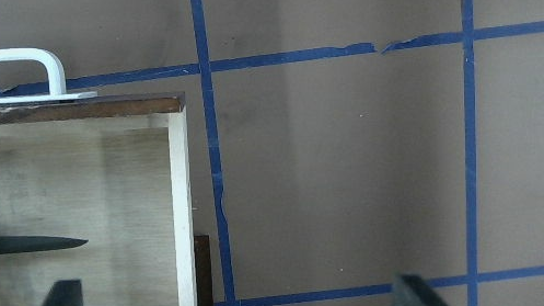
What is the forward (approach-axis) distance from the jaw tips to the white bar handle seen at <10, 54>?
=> 163mm
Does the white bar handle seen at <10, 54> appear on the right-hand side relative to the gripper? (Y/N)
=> N
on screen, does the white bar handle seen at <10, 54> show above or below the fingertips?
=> above
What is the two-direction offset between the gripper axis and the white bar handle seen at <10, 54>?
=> 128mm to the left, 73mm up
